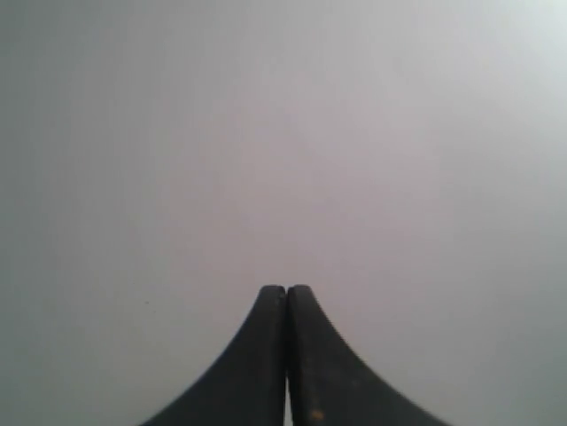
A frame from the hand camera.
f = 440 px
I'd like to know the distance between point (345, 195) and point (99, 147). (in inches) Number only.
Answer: 8.4
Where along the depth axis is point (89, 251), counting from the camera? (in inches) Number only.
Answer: 14.3
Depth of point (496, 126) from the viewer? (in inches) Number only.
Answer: 15.4
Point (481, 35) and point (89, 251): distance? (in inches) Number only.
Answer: 15.5
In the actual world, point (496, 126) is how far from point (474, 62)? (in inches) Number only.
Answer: 2.4
